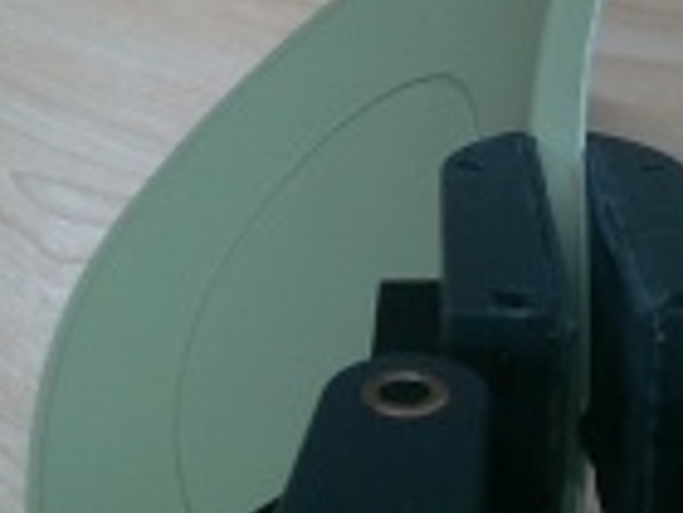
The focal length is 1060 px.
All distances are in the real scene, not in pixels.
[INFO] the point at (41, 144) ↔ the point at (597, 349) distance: 19 centimetres
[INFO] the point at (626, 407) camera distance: 8 centimetres
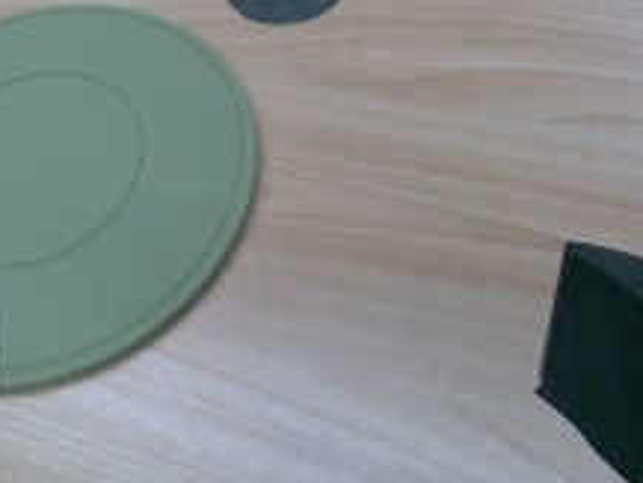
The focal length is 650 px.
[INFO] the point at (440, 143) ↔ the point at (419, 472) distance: 11 centimetres
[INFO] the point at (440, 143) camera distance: 22 centimetres
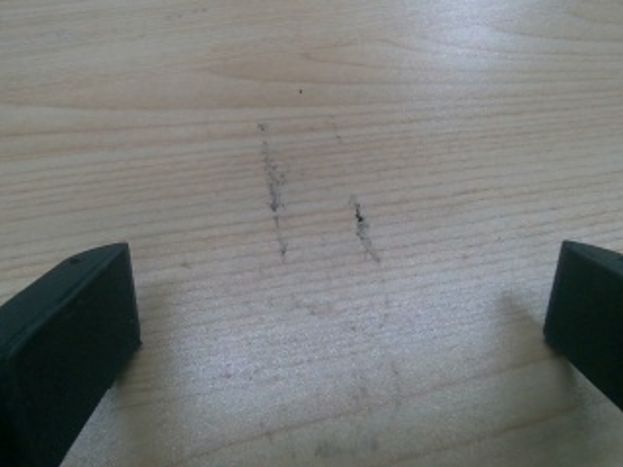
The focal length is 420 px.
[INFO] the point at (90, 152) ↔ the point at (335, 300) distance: 8 centimetres
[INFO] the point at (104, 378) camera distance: 7 centimetres
